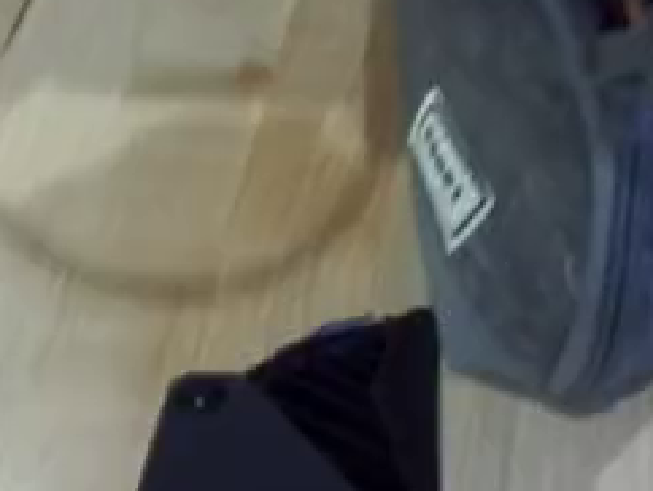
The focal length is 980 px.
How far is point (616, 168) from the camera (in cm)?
20.2
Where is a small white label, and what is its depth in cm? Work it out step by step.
Pixel: (460, 198)
Opposite edges: (424, 97), (473, 234)
Apparent span = sqrt((473 - 424)^2 + (234 - 97)^2) = 145 px
Actual span: about 3.8 cm
Distance from the camera = focal length * actual span / apparent span = 980 * 3.8 / 145 = 25.7 cm
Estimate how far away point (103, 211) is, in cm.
29.5
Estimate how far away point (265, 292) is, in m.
0.281
